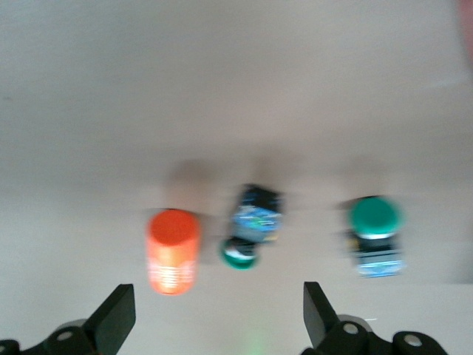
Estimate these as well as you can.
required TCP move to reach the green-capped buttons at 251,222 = Right by 21 mm / up by 20 mm / forward by 77 mm
